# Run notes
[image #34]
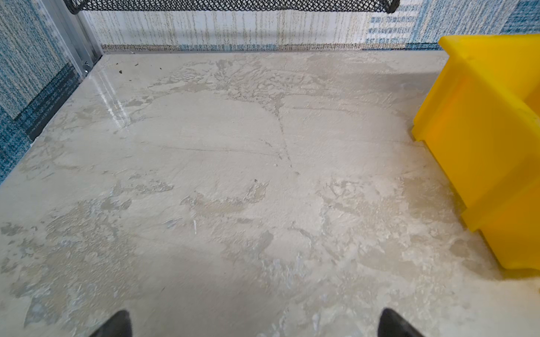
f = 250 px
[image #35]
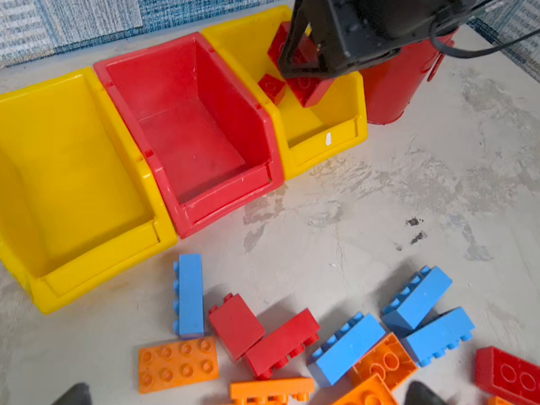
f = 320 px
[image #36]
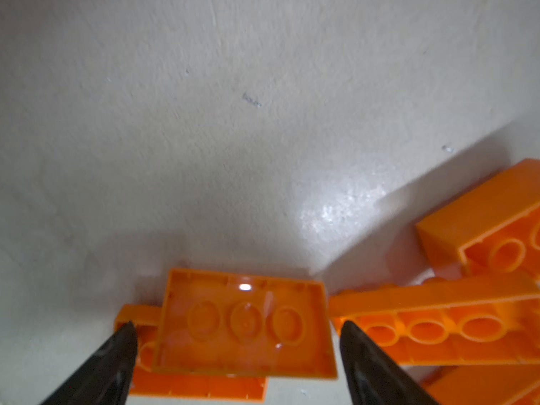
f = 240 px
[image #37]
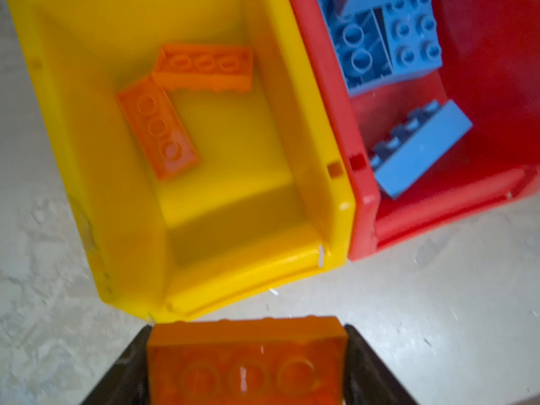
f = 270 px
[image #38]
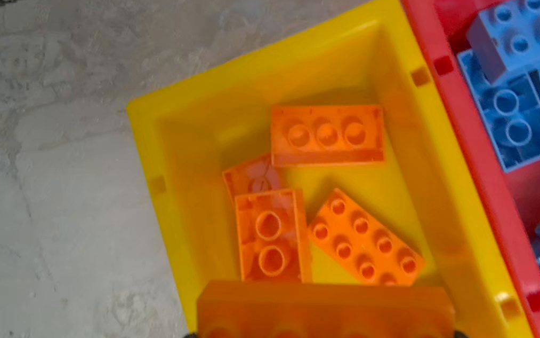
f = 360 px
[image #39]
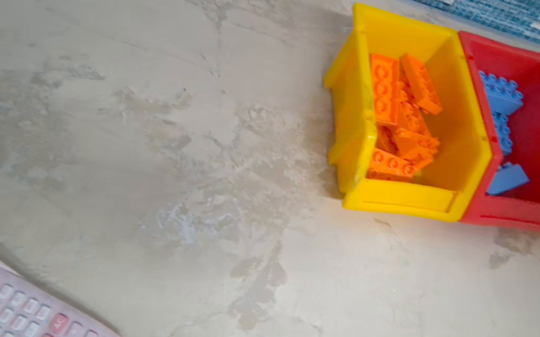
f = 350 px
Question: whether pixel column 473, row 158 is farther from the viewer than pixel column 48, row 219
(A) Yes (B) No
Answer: A

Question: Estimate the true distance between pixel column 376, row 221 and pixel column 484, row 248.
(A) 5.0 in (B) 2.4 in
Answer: A

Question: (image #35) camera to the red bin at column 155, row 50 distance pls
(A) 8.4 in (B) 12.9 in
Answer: B

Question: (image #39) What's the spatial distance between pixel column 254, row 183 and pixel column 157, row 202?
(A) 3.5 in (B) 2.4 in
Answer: A

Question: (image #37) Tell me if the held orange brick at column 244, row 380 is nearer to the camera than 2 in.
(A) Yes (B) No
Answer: B

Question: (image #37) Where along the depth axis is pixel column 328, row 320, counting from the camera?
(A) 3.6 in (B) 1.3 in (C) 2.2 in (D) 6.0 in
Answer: A

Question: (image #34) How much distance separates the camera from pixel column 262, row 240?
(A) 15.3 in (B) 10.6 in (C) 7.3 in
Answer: C

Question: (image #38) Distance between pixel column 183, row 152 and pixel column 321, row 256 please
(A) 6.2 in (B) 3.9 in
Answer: B

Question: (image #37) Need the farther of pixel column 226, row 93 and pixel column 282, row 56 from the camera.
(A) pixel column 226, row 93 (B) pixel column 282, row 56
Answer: A

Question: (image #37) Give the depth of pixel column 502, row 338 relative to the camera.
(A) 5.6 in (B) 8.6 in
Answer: B

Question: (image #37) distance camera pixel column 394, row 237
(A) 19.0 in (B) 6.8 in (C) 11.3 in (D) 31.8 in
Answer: B

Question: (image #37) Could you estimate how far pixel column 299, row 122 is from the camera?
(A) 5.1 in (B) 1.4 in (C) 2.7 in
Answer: A

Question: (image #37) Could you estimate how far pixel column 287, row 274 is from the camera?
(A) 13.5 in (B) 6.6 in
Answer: B

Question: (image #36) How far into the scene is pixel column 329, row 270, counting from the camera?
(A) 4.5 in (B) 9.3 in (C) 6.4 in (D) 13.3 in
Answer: A

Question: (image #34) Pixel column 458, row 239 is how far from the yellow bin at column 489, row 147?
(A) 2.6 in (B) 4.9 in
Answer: A

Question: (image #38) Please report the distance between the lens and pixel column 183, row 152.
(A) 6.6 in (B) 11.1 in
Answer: A

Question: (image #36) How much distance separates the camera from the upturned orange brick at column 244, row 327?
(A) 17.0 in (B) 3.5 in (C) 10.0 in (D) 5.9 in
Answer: B

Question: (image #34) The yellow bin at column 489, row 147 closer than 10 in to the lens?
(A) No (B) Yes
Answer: B

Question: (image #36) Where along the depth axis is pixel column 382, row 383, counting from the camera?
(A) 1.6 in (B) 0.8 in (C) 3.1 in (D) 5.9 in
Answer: C

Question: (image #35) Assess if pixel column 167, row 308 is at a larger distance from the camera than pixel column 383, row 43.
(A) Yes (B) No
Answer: A

